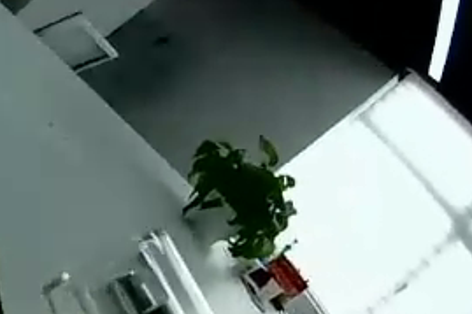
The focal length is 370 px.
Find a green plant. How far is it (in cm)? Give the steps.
Position in the image: (241, 186)
Edge pixels: (235, 147), (242, 256)
Size in the image = √((242 - 235)² + (256 - 147)²) = 109 px
Real size ≈ 32.6 cm
Depth = focal length · real size / size in the image = 370 · 32.6 / 109 = 110.7 cm
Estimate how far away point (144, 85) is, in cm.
322.5
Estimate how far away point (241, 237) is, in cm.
111.6
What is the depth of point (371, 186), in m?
2.39
